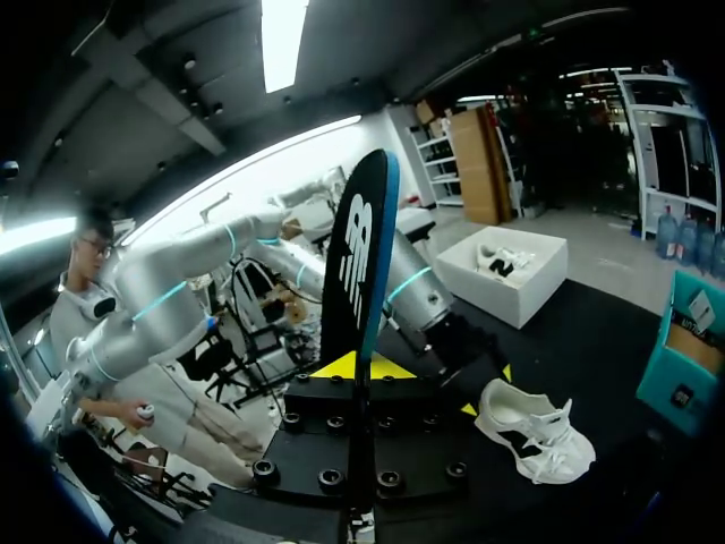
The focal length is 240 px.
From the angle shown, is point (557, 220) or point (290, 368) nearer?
point (290, 368)

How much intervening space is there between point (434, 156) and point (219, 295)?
461.6 centimetres

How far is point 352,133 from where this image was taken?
14.181ft

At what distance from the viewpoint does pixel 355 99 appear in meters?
4.136

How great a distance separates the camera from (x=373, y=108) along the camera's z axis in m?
4.279

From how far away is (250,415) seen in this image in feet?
5.111

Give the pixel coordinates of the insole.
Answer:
(357,272)

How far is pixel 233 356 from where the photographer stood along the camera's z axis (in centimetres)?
166.2

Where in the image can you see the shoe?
[534, 426]

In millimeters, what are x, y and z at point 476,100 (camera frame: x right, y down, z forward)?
(2211, -3241, 3468)

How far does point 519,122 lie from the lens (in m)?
2.409

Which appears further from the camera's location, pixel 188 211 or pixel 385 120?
pixel 385 120

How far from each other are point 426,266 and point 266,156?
15.125 feet

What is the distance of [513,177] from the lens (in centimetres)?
281.1

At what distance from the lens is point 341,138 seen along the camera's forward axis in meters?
4.296

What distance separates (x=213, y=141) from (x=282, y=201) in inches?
125.41

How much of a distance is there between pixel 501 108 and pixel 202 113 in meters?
4.203

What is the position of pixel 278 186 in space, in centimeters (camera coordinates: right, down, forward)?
(-161.1, -151.8, 418.0)
